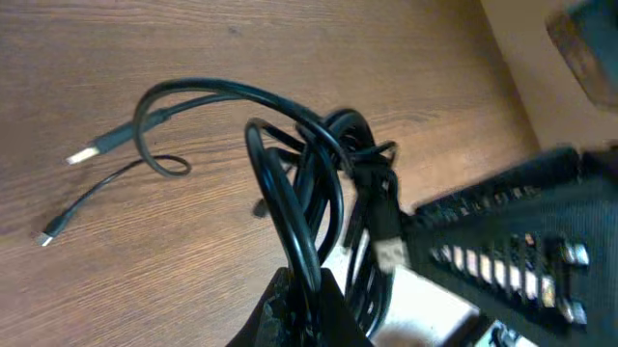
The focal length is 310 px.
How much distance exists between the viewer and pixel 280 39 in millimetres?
402

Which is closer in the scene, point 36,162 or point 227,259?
point 36,162

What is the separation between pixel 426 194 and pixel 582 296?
396mm

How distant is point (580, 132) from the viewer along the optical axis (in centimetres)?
69.2

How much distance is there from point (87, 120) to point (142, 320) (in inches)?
6.90

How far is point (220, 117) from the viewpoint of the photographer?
0.332 m

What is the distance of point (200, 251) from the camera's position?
29.0 centimetres

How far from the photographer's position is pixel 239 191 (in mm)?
324

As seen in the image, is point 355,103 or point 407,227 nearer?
point 407,227

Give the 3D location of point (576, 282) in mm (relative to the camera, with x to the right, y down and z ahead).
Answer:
(86, 35, 100)

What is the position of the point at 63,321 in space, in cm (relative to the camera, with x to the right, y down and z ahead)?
(-18.1, 10.8, 22.8)

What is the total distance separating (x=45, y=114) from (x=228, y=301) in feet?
0.726

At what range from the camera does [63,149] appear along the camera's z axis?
25.2 cm

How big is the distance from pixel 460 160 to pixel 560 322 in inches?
19.34

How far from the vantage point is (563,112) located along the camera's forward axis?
0.707 metres

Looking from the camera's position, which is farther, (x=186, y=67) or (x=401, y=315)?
(x=401, y=315)

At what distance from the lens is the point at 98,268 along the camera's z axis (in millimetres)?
246
